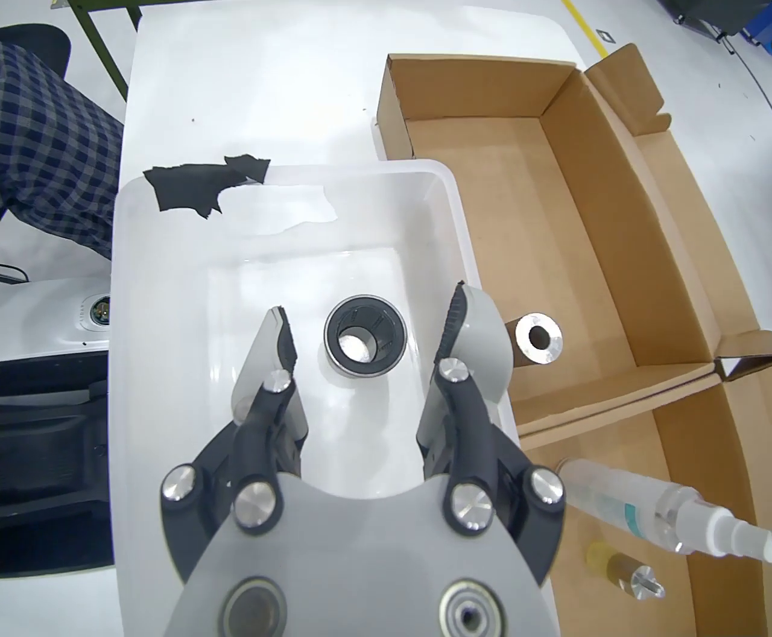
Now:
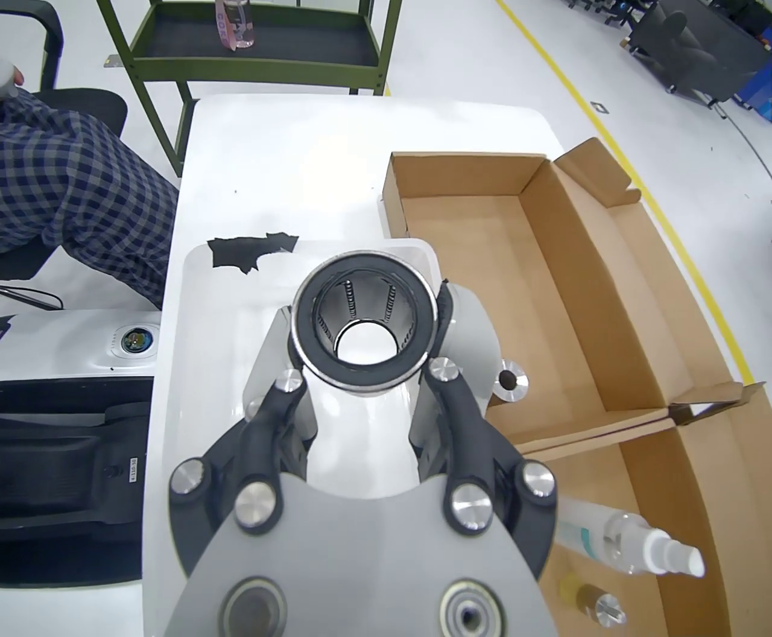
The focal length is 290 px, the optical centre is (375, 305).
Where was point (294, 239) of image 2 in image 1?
[264, 163]
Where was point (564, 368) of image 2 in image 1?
[592, 320]
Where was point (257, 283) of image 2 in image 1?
[224, 230]
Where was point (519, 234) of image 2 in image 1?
[540, 165]
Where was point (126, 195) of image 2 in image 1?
[66, 138]
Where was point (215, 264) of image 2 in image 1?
[161, 206]
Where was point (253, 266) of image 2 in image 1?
[214, 207]
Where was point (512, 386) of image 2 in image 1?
[545, 344]
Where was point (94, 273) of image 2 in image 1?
[57, 239]
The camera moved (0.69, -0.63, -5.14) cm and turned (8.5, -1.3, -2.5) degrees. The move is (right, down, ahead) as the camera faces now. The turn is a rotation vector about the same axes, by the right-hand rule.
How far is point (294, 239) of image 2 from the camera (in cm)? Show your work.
Same point in image 1: (264, 163)
Lens distortion: small
Corrected for the turn = (264, 163) rotated by (-8.5, 1.3, 2.5) degrees = (283, 210)
Parallax in y = 210 − 239 = -29 px
Pixels from centre = 210 − 305 = -95 px
Depth = (focal length × move down − pixels from centre × move ahead) ÷ parallax = (290 × (-0.63) − (-95) × (-5.14)) ÷ (-29) = (-182.7 − 488.3) ÷ (-29) = -671 ÷ (-29) = 23.1 cm
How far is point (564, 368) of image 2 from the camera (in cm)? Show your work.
Same point in image 1: (592, 320)
Lens distortion: too large to triangulate
Depth ≈ 31.4 cm
